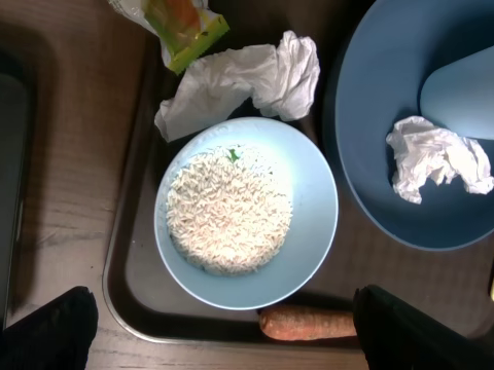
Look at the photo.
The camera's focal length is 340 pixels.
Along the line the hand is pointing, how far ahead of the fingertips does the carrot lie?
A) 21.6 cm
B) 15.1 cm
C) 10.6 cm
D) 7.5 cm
C
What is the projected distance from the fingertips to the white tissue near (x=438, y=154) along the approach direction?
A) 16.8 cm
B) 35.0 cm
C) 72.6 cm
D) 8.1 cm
A
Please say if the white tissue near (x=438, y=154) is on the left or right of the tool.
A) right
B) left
A
